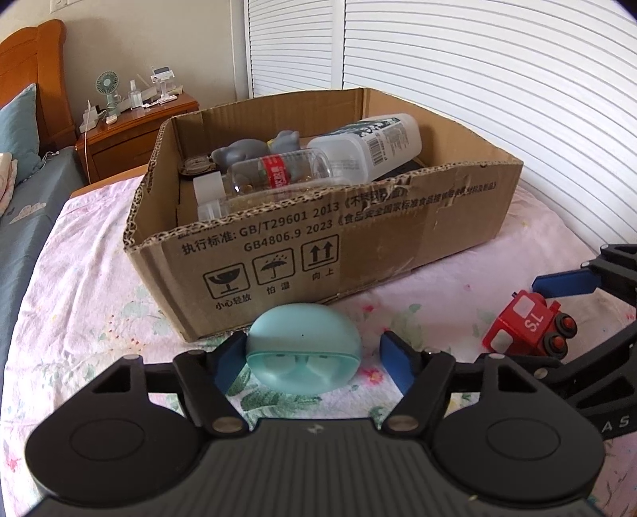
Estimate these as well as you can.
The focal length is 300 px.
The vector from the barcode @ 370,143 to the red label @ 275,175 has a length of 0.074 m.
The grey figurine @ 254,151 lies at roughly 0.221 m from the camera.
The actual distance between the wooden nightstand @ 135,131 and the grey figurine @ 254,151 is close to 0.903 m.
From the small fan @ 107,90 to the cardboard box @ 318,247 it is 1.245 m.
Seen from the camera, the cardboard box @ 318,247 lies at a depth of 0.147 m.
